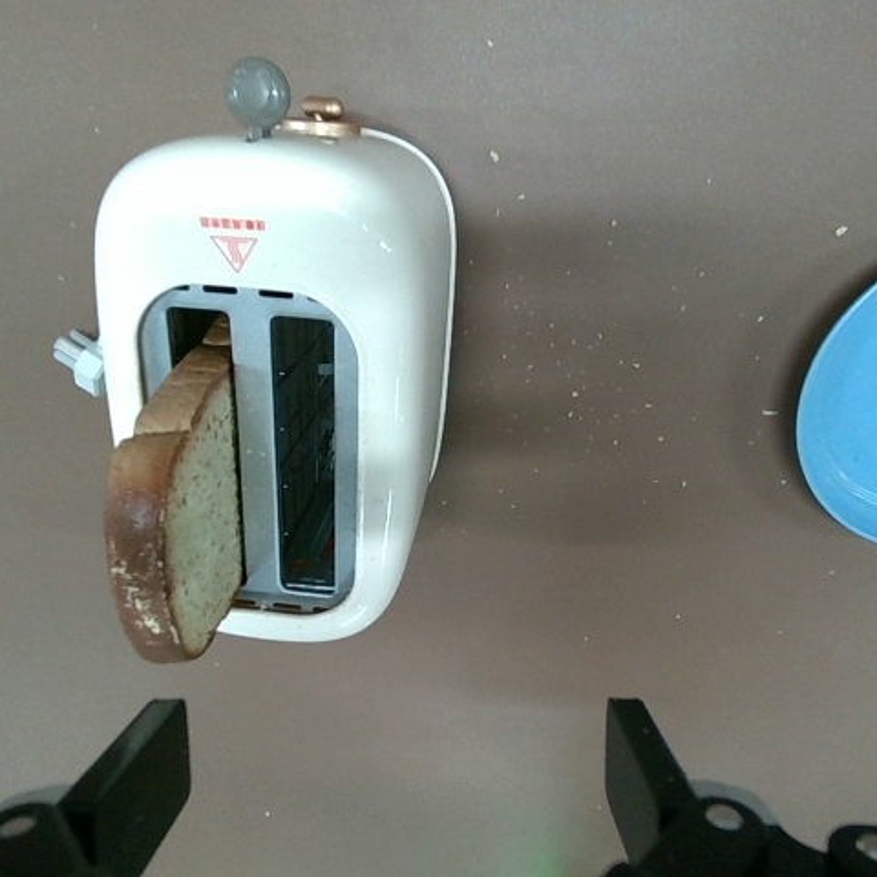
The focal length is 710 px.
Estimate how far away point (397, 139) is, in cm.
38.3
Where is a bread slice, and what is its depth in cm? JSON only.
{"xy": [172, 501], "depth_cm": 23.3}
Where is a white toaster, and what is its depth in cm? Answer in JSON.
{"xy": [306, 229], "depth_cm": 25.2}
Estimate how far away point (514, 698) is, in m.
0.55
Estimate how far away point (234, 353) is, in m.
0.28
